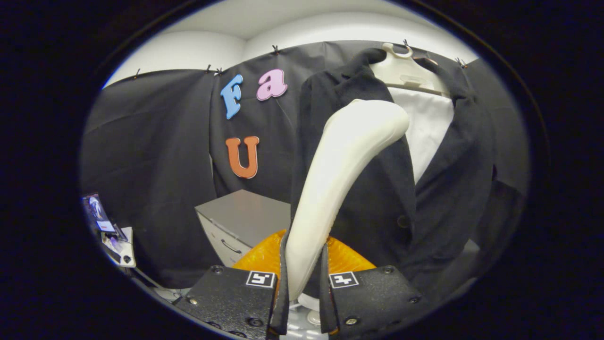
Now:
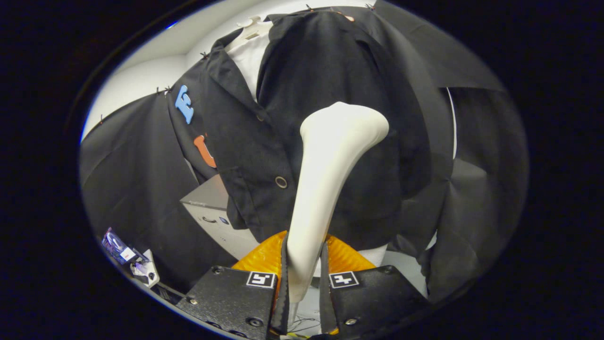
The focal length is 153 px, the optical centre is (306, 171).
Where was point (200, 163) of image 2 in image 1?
[224, 166]
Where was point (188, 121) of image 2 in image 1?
[228, 115]
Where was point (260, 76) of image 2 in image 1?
[431, 168]
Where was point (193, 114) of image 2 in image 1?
[238, 112]
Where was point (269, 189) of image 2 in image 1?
hidden
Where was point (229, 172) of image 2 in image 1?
hidden
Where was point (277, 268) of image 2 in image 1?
on the gripper
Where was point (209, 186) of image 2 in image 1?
[238, 208]
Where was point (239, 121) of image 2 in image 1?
[384, 209]
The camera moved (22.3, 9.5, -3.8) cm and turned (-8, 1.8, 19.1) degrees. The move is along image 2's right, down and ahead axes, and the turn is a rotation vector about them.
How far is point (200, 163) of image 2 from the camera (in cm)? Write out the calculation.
Match in image 1: (224, 166)
Lens distortion: too large to triangulate
Depth ≈ 98.2 cm
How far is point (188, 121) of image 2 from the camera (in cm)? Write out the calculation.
Match in image 1: (228, 115)
Lens distortion: too large to triangulate
Depth ≈ 82.6 cm
